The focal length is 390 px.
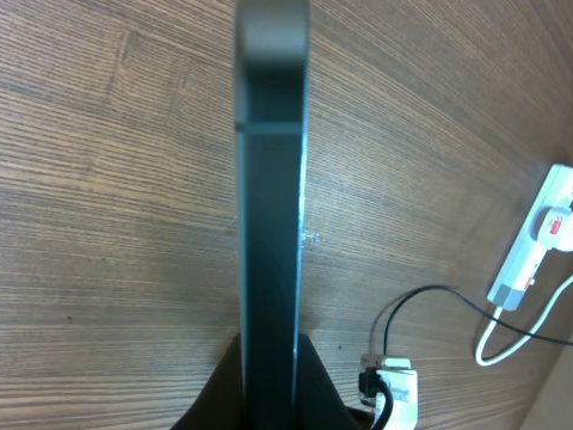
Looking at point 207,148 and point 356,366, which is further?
point 356,366

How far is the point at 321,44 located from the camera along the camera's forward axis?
277 millimetres

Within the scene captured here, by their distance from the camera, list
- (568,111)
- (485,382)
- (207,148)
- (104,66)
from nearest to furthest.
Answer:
(104,66) < (207,148) < (568,111) < (485,382)

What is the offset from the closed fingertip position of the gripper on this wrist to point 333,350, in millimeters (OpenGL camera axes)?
(52, -106, -305)

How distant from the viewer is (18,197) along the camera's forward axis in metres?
0.21

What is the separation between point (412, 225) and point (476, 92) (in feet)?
0.47

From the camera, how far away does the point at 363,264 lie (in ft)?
1.24

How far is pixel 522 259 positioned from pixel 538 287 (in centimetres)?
14.7

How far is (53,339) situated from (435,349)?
451 mm

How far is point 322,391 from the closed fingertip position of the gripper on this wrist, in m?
0.03

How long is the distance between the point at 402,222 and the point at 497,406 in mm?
543

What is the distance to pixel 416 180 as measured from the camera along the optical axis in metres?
0.38

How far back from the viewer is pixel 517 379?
72.2 centimetres

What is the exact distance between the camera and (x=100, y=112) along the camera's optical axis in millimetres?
215

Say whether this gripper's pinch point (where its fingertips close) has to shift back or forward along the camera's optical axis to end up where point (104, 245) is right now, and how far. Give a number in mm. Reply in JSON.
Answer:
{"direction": "forward", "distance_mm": 144}

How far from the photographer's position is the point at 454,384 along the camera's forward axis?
0.58 metres

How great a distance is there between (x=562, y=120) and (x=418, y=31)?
29.8 centimetres

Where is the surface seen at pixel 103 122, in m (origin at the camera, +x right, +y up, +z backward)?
(-0.105, 0.053, -0.217)

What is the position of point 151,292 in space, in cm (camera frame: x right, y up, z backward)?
(-9.5, -5.4, -26.7)

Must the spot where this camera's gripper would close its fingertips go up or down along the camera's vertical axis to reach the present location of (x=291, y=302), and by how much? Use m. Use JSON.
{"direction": "up", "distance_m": 0.021}

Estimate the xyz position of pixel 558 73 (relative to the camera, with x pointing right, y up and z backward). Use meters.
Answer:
(0.314, 0.164, -0.454)

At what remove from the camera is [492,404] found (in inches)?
27.35

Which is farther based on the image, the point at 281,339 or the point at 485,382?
the point at 485,382

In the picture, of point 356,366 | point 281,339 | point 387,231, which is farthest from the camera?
point 356,366

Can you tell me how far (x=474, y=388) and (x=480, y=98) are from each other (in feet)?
1.56

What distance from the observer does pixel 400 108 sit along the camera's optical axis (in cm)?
33.8

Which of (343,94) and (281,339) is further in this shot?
(343,94)
